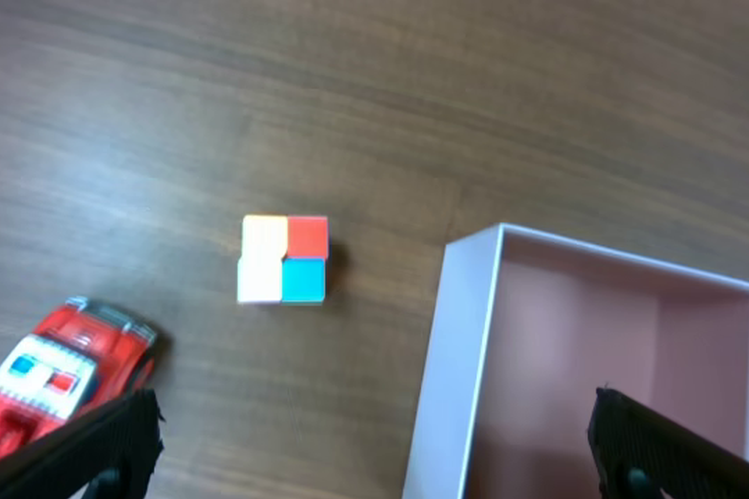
After a horizontal flip of the image, would the red toy truck sit on the right side of the coloured block @ (303, 270)?
[a] no
[b] yes
Answer: b
To guard the colourful cube @ (285, 241) against a sideways collision with the red toy truck, on which side of the colourful cube @ (285, 241) should a bumper go, left or right?
[a] left
[b] right
Answer: a
Claim one: the colourful cube @ (285, 241) is longer than the coloured block @ (303, 270). Claim two: the colourful cube @ (285, 241) is shorter than the coloured block @ (303, 270). Which one can be rejected, claim one or claim two?
[a] claim one
[b] claim two
Answer: b
